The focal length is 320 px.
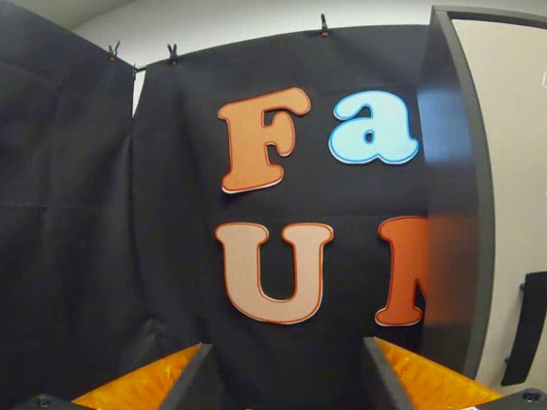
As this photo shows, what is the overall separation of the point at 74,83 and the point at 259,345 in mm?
996

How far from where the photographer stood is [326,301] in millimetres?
713

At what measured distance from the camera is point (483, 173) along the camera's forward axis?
254 mm

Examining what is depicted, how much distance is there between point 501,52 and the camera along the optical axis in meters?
0.244

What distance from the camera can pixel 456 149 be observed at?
33.4cm

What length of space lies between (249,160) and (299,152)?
5.40 inches

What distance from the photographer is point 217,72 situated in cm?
90.2

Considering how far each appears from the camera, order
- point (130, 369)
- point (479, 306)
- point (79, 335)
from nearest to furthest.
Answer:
point (479, 306) → point (79, 335) → point (130, 369)

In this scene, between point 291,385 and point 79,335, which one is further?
point 291,385

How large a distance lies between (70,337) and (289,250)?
0.627 meters

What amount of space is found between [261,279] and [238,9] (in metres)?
1.751

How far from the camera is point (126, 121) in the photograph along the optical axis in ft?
2.944

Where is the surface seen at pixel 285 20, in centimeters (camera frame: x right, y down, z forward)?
(5.2, -115.4, 143.5)

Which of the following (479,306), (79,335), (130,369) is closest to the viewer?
(479,306)

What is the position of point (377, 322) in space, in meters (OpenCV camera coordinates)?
(0.248, 0.322, 0.671)

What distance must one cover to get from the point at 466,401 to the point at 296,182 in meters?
0.703

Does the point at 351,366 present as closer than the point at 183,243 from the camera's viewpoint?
Yes

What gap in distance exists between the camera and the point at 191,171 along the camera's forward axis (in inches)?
34.49

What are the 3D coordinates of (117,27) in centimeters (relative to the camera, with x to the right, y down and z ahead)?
(-126.5, -158.7, 184.9)

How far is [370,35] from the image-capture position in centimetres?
78.4

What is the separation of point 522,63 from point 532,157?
0.441 feet

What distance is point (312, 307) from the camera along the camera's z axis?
2.380ft

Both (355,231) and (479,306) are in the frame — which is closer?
(479,306)
